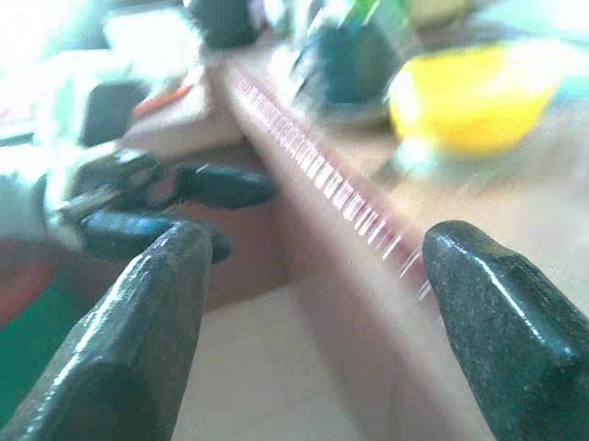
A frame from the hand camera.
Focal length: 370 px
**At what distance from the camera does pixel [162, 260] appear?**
around 7.4 cm

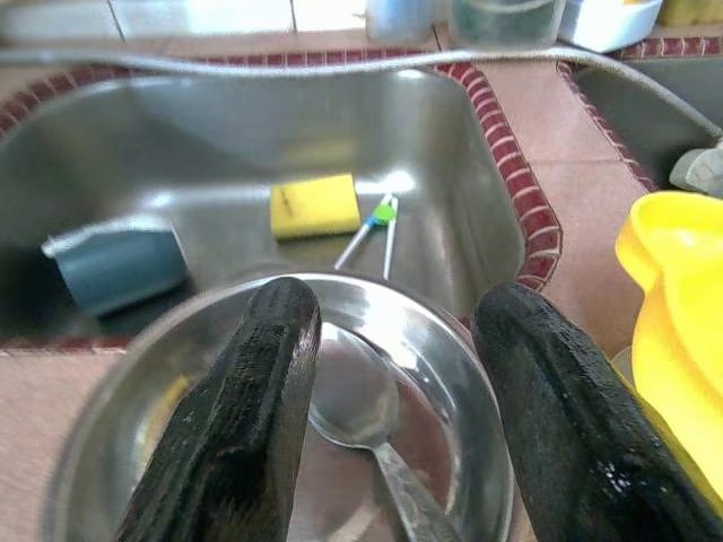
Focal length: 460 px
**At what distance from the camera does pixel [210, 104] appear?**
around 45.9 cm

